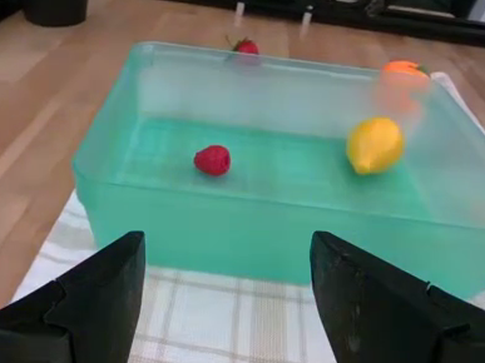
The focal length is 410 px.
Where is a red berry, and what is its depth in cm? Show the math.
Pixel: (212, 158)
Edges: (194, 160), (229, 160)
Apparent size = 229 - 194 = 35 px
Actual size ≈ 2.7 cm
Depth = focal length · actual size / apparent size = 410 · 2.7 / 35 = 31.6 cm
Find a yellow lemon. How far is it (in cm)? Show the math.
Pixel: (374, 150)
Edges: (348, 154), (402, 136)
Apparent size = √((402 - 348)² + (154 - 136)²) = 57 px
Actual size ≈ 4.4 cm
Depth = focal length · actual size / apparent size = 410 · 4.4 / 57 = 31.6 cm
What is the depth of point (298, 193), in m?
0.312
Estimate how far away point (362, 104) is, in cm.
35.4
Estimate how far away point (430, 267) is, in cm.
21.7
